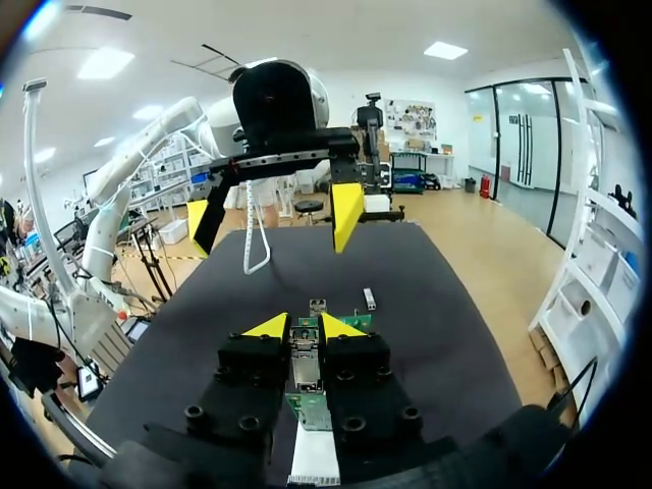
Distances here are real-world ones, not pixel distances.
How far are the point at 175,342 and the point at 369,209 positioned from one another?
7.694 feet

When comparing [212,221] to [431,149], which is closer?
[212,221]

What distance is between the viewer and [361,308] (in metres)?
0.378

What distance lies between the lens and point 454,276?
40.9 centimetres

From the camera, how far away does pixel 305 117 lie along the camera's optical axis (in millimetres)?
170

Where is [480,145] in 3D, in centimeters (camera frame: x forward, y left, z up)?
(325.3, -362.3, 197.9)

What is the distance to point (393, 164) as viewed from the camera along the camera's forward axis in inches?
149.45

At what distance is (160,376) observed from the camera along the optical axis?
23.6 centimetres

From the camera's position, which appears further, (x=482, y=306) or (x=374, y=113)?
(x=374, y=113)

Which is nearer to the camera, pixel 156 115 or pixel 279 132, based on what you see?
pixel 279 132

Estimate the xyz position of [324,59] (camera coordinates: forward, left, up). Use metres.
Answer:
(2.929, -0.228, 3.237)

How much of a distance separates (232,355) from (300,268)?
454 mm

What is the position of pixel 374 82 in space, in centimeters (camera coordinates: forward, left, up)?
(336.0, -125.1, 311.1)

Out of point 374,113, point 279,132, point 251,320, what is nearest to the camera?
point 279,132

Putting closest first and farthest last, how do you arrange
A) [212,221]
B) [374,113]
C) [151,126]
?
[212,221] < [151,126] < [374,113]

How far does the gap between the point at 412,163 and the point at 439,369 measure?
442.3 cm

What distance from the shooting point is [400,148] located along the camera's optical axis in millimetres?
3902

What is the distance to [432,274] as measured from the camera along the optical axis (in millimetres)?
433

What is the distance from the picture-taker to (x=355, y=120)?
3679 millimetres

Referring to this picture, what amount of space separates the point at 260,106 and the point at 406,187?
3.875 metres

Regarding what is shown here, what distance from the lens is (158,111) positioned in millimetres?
3459

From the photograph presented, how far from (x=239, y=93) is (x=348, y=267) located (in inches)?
17.06

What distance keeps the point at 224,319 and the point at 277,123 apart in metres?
0.357
